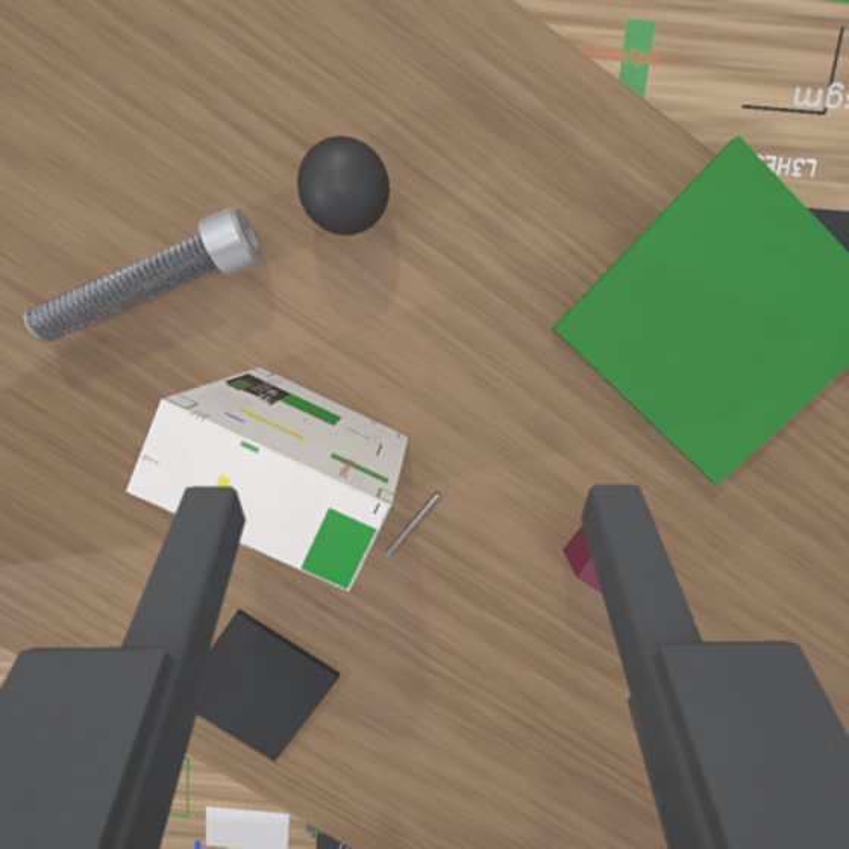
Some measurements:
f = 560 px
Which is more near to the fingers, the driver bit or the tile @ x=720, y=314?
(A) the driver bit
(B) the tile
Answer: A
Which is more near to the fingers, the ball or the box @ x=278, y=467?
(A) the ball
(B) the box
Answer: B
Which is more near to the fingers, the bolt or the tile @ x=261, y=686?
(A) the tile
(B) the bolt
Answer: B
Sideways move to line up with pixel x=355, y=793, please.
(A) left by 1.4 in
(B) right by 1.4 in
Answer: A
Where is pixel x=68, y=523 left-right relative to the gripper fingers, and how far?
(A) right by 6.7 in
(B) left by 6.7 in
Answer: B
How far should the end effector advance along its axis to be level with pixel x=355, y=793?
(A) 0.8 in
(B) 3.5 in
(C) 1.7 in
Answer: A
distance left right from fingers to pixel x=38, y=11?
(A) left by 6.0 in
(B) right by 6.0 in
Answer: A
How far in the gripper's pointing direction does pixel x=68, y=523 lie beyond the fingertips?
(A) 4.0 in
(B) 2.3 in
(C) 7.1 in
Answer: A
